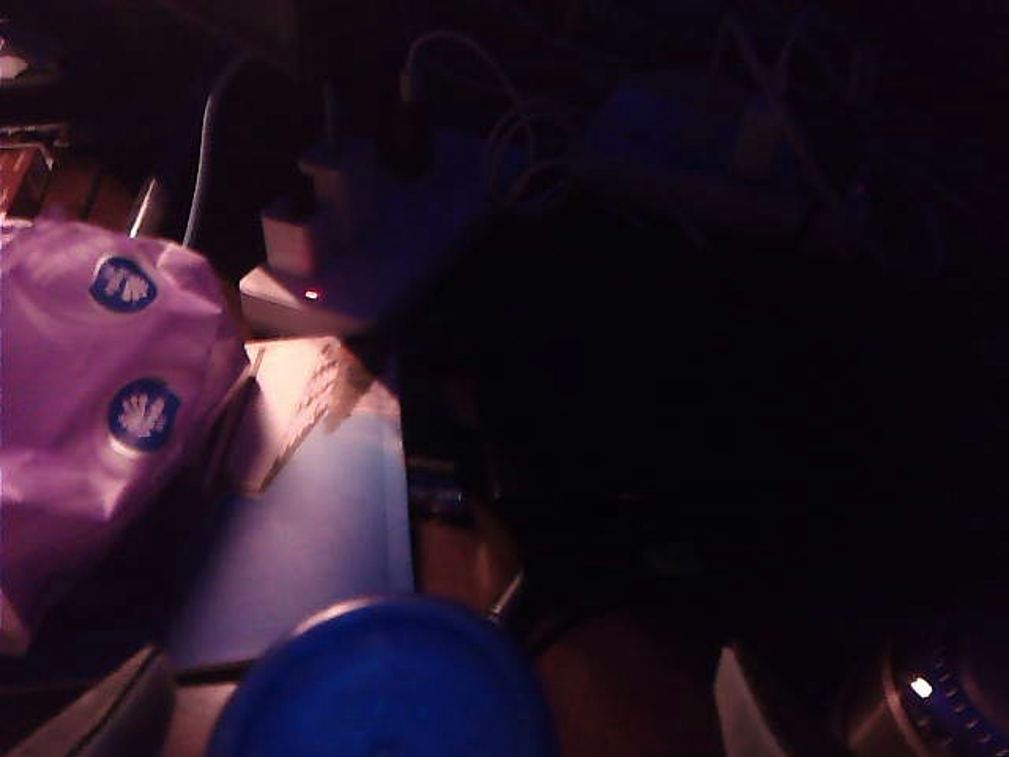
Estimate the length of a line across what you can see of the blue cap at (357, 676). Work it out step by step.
Real size ≈ 3.6 cm
Edge pixels: (246, 676), (533, 676)
Apparent size = 533 - 246 = 287 px
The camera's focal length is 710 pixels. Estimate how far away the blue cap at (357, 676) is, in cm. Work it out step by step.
Distance from the camera = focal length · real size / apparent size = 710 · 3.6 / 287 = 8.9 cm
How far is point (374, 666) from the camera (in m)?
0.091
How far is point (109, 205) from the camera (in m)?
0.449
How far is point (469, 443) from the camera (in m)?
0.317
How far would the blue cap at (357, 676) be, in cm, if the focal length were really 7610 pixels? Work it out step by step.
Distance from the camera = focal length · real size / apparent size = 7610 · 3.6 / 287 = 95.5 cm
